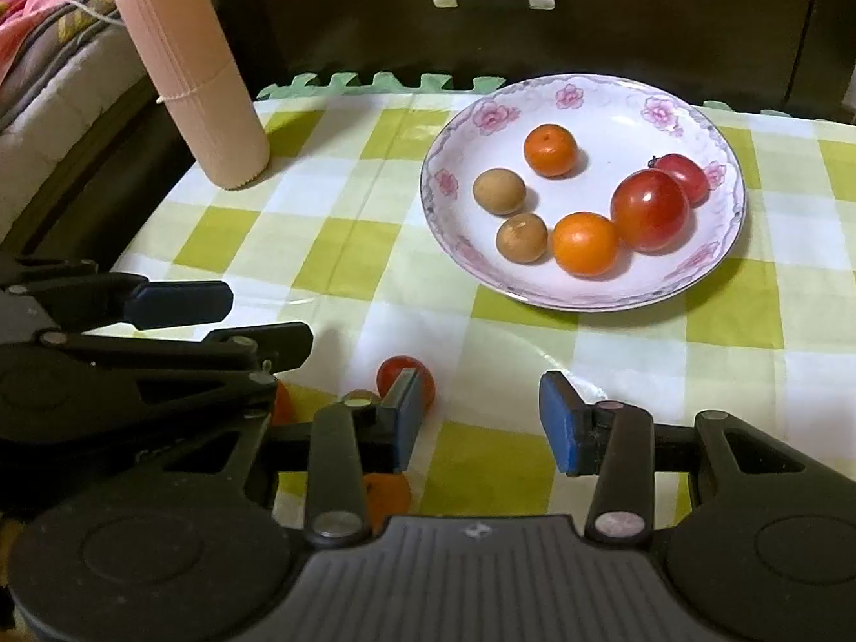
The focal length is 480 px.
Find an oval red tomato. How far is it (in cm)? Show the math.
Position in the image: (651, 204)
Opposite edges: (632, 174), (668, 245)
Span in the image = √((668 - 632)² + (245 - 174)²) = 80 px
Real span ≈ 4.0 cm
Depth = focal length × real span / span in the image = 480 × 4.0 / 80 = 24.0 cm
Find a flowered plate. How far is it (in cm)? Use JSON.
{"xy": [621, 123], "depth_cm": 30.1}
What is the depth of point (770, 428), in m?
0.189
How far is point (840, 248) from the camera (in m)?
0.233
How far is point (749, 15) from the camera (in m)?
0.258
